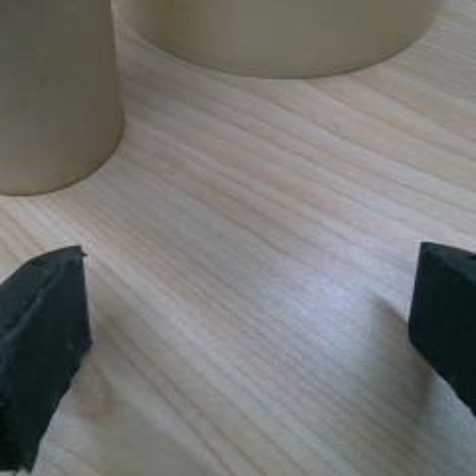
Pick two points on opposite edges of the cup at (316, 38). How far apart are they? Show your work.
True size ~ 9.6 cm
Edges: (145, 38), (417, 38)
Size in the image = 417 - 145 = 272 px
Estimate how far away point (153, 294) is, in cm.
10.8
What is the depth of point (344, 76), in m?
0.15
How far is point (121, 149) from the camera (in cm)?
13.1
